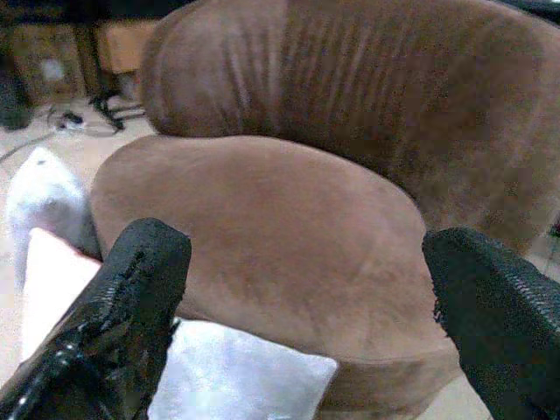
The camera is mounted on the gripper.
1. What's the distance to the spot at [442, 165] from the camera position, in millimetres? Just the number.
593
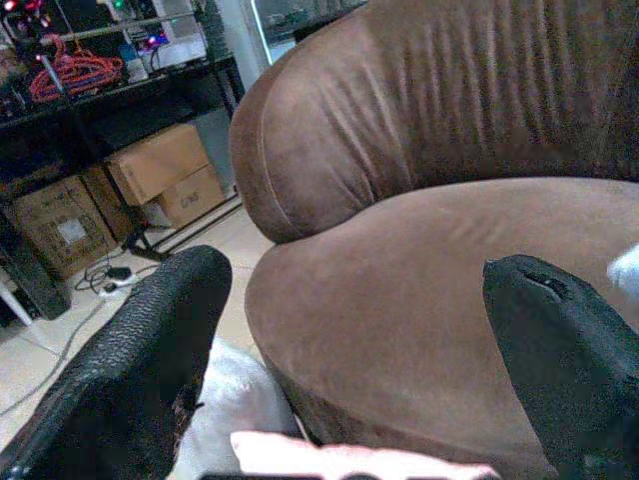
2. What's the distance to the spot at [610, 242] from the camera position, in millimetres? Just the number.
472
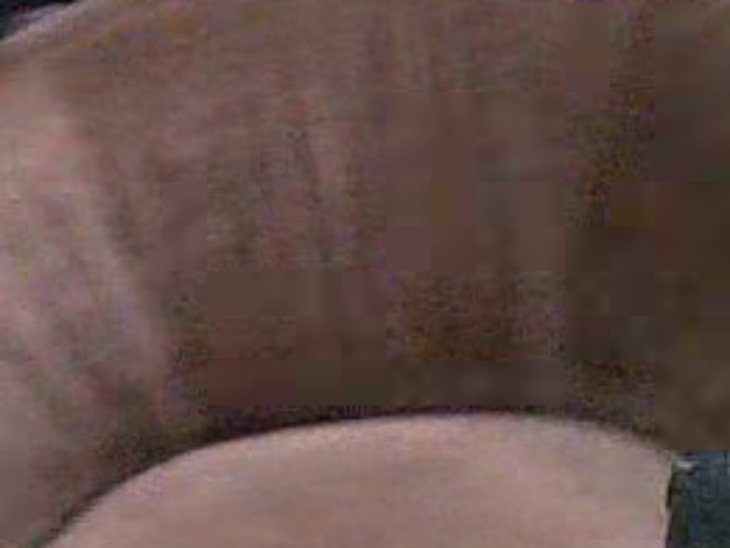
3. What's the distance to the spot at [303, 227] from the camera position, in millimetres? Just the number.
915
